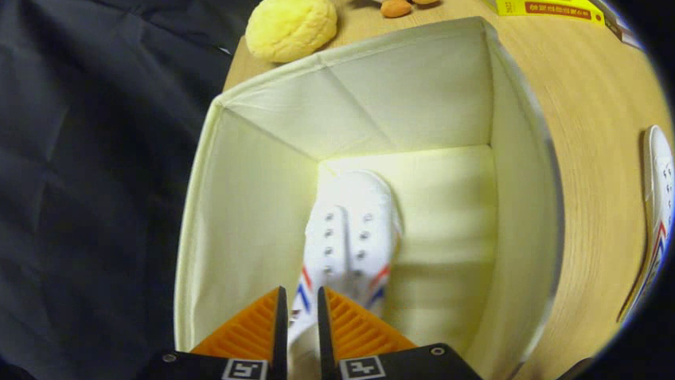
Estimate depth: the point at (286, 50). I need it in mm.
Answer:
about 372mm
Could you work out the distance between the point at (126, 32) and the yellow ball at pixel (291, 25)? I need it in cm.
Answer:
about 75.4cm
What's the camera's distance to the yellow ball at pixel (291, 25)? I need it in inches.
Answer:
about 13.0in
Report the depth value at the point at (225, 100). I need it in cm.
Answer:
about 18.9cm
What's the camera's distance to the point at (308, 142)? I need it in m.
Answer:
about 0.264m
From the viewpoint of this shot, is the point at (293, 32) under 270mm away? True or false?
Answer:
false
